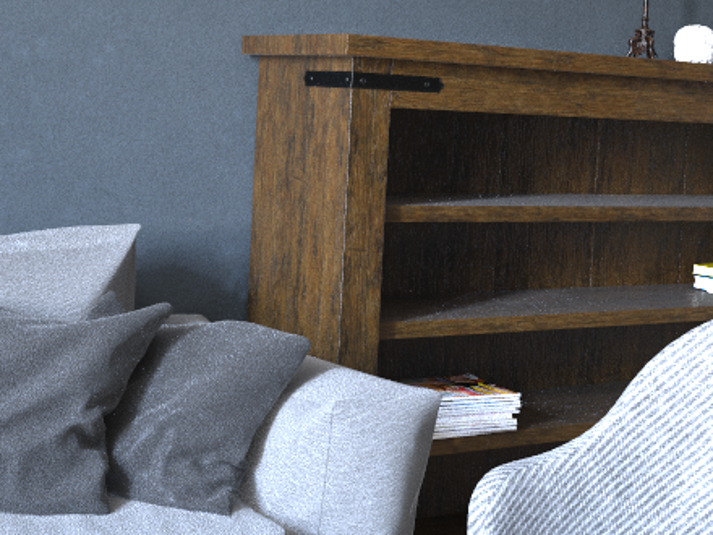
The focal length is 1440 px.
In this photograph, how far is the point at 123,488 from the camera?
89.6 inches

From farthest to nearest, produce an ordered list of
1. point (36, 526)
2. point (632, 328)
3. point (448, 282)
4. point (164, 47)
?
point (632, 328)
point (448, 282)
point (164, 47)
point (36, 526)

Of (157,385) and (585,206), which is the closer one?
(157,385)

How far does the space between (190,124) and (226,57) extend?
0.16 meters

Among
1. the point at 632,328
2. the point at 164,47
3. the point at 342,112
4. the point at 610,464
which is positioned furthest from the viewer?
the point at 632,328

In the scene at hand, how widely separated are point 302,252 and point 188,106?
0.40m

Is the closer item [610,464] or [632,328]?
[610,464]

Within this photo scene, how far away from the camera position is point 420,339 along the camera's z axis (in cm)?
331

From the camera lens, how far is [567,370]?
3541 millimetres

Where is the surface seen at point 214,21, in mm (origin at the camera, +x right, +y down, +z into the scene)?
(-295, -513, 3012)

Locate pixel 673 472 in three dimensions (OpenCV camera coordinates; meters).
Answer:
(0.43, 0.28, 1.96)

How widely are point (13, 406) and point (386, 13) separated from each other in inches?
55.2

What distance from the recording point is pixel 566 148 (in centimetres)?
346

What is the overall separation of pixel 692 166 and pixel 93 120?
5.21 feet

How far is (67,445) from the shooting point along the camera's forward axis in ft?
7.23

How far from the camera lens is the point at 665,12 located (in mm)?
3618

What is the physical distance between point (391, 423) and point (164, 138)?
983 mm

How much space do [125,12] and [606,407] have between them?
139 centimetres

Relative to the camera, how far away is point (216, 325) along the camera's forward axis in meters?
2.42

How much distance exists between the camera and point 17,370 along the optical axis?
86.9 inches

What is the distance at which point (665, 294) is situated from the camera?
11.4 ft

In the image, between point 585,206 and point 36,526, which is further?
point 585,206

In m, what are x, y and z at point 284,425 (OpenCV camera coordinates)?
(-0.11, 0.25, 2.31)
